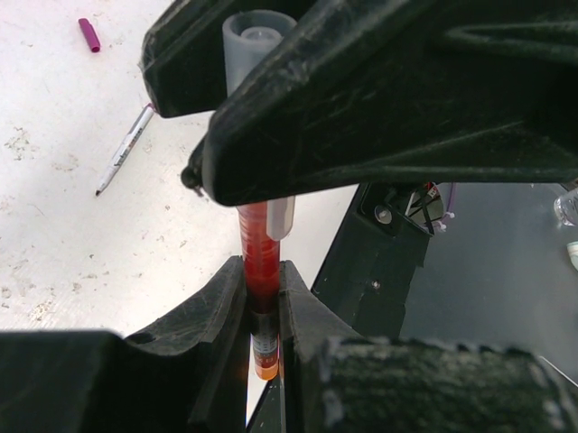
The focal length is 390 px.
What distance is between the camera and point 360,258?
526 mm

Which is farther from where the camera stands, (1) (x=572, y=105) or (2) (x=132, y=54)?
(2) (x=132, y=54)

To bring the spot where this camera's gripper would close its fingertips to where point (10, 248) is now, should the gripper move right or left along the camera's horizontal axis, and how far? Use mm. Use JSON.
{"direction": "left", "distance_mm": 247}

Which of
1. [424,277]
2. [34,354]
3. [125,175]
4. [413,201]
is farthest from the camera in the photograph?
[413,201]

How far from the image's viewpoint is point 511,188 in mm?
752

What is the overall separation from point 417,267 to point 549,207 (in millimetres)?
412

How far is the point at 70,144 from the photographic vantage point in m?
0.408

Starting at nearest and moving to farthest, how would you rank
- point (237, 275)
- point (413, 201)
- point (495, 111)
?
point (495, 111) < point (237, 275) < point (413, 201)

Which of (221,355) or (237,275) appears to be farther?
(237,275)

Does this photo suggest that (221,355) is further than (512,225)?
No

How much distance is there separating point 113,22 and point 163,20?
1.706 feet

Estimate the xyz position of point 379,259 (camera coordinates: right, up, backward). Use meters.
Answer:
(0.124, -0.059, -0.539)

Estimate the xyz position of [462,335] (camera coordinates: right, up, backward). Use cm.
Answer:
(24.8, -17.0, -56.1)

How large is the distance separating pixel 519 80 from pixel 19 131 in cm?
45.4

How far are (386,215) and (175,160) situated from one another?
0.999 feet

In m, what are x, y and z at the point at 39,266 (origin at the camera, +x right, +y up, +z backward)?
(-0.233, -0.047, -0.354)

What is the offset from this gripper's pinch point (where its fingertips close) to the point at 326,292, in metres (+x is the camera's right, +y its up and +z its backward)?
(0.056, -0.075, -0.334)

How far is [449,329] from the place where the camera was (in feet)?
1.814

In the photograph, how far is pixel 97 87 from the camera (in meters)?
0.446

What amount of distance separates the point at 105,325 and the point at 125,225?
103 mm

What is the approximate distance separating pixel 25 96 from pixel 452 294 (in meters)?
0.601

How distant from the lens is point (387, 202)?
0.581 metres

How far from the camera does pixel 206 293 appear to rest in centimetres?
10.4

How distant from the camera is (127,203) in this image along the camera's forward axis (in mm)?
413

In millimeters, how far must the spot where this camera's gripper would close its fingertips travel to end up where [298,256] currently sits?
339

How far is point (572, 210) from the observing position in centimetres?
78.0

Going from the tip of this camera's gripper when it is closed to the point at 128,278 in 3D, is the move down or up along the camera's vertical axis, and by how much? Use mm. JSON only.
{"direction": "down", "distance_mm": 43}
